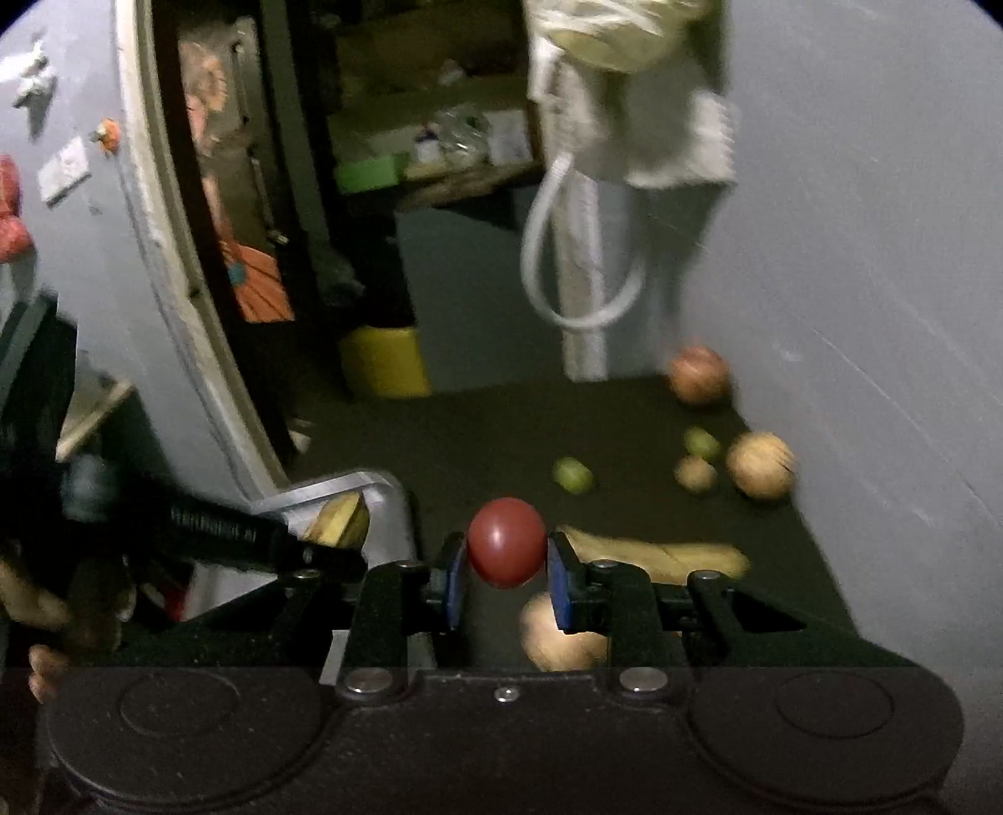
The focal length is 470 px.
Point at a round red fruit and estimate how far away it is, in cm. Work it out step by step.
Position in the image: (507, 541)
Edge pixels: (503, 497), (511, 587)
Apparent span = √((511 − 503)² + (587 − 497)²) = 90 px
True span ≈ 2.9 cm
Distance = focal length × true span / apparent span = 470 × 2.9 / 90 = 15.1 cm
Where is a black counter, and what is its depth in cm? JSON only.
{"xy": [489, 439], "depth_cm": 47.8}
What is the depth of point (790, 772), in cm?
3.3
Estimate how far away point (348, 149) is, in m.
1.69
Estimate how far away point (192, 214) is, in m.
0.71
